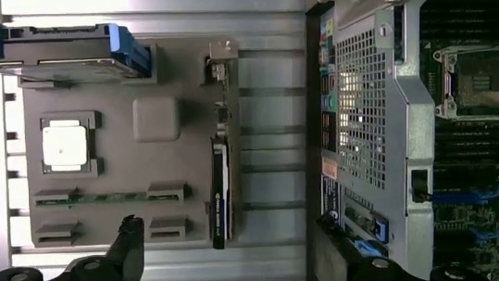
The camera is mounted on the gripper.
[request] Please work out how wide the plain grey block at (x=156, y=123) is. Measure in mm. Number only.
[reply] 29
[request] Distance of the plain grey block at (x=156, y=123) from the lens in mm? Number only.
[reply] 231
